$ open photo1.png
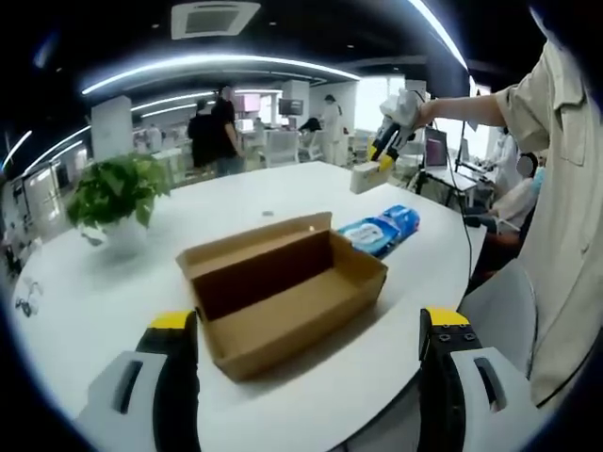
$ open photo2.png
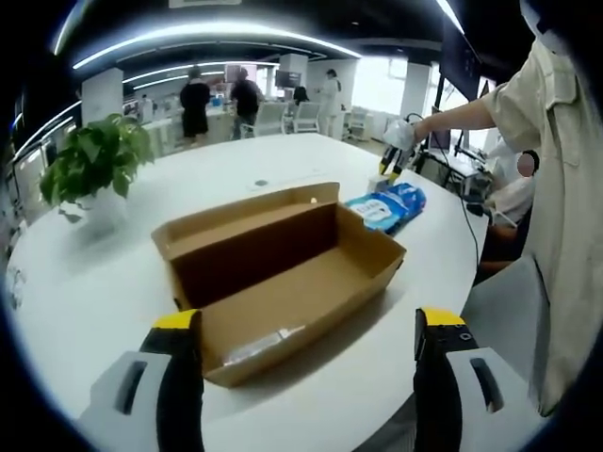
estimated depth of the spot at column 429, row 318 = 88 mm.
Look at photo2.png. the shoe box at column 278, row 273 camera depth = 318 mm.
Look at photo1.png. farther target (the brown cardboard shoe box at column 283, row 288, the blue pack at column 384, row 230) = The blue pack.
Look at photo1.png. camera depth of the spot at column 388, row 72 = 3863 mm.
